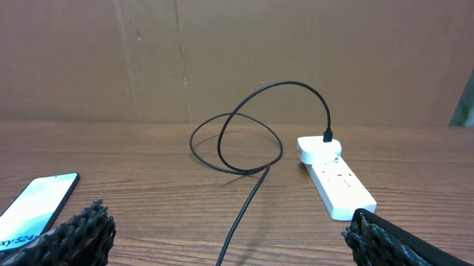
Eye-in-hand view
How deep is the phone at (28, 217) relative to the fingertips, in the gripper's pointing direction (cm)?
18.1 centimetres
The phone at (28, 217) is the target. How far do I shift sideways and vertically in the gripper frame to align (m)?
0.292 metres to the left / 0.178 metres down
